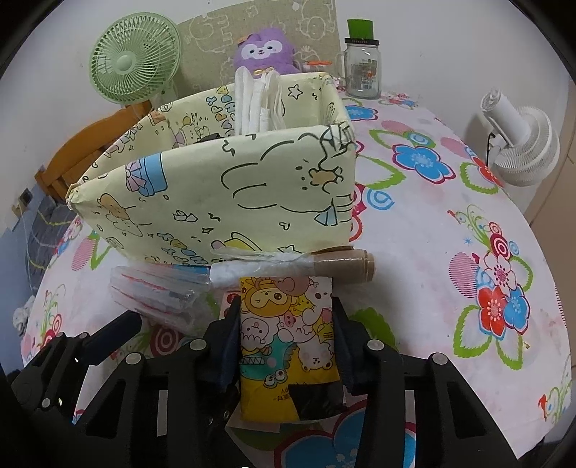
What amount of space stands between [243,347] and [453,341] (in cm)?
12.5

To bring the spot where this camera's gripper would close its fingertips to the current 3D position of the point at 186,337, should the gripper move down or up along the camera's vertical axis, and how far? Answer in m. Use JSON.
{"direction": "down", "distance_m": 0.025}

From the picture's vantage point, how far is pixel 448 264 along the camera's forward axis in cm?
13.2

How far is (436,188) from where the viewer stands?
18.1 cm

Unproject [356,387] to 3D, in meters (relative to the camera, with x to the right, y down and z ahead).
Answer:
(0.024, 0.048, 0.062)

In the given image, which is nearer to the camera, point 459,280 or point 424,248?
point 459,280

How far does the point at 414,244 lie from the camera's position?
0.148m

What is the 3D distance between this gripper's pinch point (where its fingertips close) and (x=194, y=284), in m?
0.072

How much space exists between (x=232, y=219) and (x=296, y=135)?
55 mm

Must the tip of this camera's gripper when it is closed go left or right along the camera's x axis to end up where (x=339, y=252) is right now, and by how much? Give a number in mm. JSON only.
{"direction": "right", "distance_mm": 28}

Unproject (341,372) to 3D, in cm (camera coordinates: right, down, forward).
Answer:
(2.2, 5.1, 7.8)

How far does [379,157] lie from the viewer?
0.725 feet

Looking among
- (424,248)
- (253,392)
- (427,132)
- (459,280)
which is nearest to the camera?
(253,392)

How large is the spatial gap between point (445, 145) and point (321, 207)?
0.914 ft

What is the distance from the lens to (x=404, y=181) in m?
0.191

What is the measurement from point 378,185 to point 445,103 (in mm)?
584

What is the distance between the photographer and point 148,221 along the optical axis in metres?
0.113

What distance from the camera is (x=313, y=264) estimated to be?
4.58 inches

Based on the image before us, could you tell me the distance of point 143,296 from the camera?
0.477ft

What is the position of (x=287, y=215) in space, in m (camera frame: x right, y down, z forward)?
(0.001, -0.015, 0.106)

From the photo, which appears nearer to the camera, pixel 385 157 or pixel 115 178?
pixel 115 178

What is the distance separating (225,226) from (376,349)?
0.307 ft

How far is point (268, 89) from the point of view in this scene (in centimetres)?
10.7

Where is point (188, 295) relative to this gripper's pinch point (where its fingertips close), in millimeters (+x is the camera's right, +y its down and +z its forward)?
(-71, -2, 16)

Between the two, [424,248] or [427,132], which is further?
[427,132]

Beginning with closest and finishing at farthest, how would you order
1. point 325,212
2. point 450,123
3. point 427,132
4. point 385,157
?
1. point 325,212
2. point 385,157
3. point 427,132
4. point 450,123
